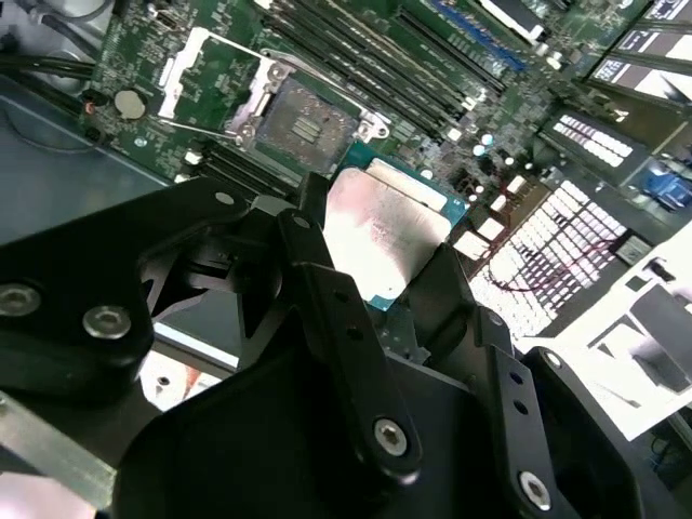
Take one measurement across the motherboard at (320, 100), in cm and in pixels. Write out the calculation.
Real size ≈ 32.7 cm
Edge pixels: (84, 100), (602, 100)
Size in pixels = 602 - 84 = 518 px
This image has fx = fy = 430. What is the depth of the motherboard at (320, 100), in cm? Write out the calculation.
Distance = focal length · real size / size in pixels = 430 · 32.7 / 518 = 27.1 cm
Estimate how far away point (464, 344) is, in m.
0.117
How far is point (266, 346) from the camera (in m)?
0.096
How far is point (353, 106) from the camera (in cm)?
30.2
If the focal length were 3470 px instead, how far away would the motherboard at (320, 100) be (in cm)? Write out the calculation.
Distance = focal length · real size / size in pixels = 3470 · 32.7 / 518 = 219.1 cm
